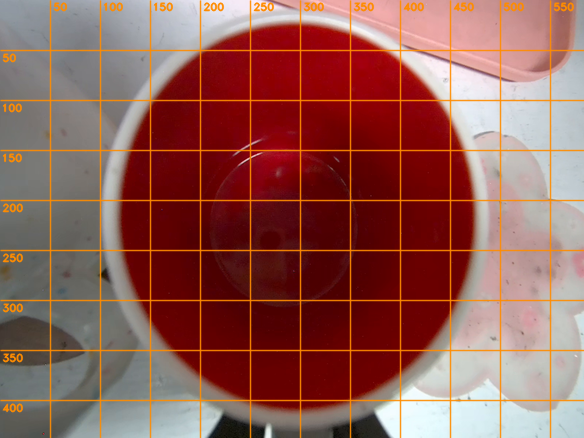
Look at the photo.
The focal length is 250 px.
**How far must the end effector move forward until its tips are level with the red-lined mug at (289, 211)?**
About 2.2 inches

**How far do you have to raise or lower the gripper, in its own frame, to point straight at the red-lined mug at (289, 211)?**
1.2 inches up

